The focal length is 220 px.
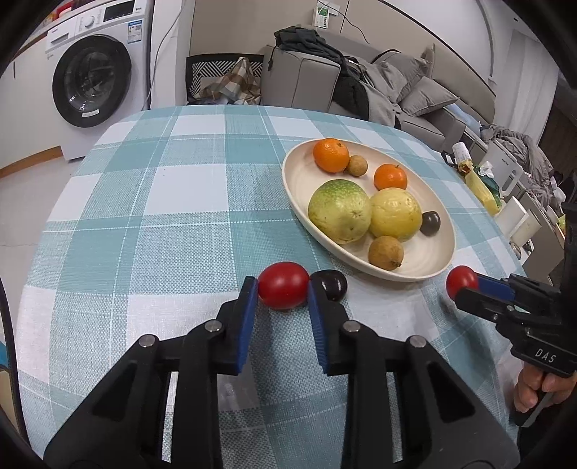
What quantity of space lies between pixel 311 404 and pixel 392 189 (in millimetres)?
167

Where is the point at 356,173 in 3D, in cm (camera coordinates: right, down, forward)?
(8.5, -6.1, 24.1)

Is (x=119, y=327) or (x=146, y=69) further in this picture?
(x=146, y=69)

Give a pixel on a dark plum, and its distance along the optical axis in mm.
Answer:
[332,284], 129 mm

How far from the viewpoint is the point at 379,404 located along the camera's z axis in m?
0.041

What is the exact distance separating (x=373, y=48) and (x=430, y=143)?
819 mm

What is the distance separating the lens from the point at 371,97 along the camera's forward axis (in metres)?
0.863

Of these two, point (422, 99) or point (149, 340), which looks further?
point (422, 99)

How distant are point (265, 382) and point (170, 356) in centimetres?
6.4

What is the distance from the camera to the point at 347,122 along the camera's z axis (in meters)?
0.398

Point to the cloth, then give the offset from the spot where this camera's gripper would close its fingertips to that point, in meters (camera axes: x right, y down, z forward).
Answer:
[282,340], offset (0.001, 0.034, -0.009)

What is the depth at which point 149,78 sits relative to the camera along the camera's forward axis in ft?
2.361

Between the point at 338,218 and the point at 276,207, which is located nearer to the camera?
the point at 338,218

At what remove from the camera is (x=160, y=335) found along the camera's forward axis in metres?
0.106

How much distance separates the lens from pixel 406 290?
0.527 ft

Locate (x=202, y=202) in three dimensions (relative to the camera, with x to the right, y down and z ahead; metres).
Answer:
(-0.070, -0.021, 0.184)

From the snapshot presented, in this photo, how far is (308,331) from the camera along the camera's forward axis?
128 mm

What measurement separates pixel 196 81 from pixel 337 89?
94.4cm

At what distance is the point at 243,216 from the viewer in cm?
18.2
